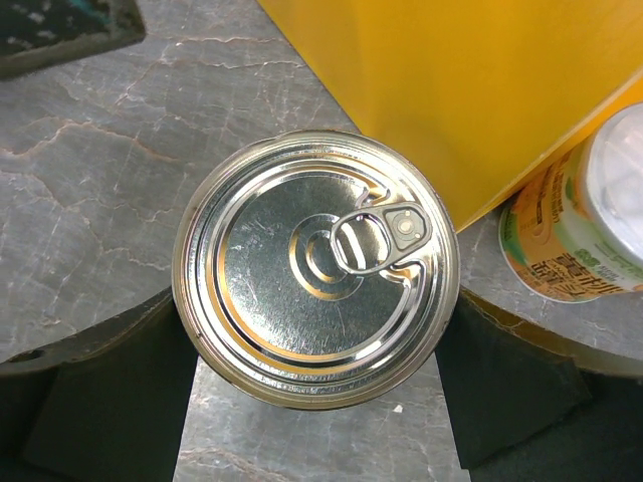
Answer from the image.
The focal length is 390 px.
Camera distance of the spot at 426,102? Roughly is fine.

0.17 m

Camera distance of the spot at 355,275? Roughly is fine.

0.11 m

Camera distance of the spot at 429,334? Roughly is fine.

0.11 m

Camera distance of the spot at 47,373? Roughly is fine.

0.06 m

